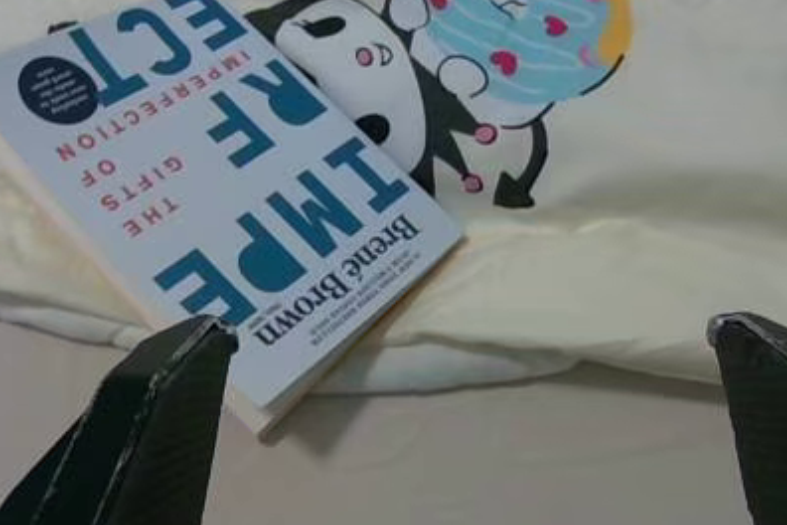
Input: Tell me how wide the book is. Report lengths in millimetres.
Output: ~194 mm
Input: depth of the book
Report lengths in millimetres.
Output: ~364 mm
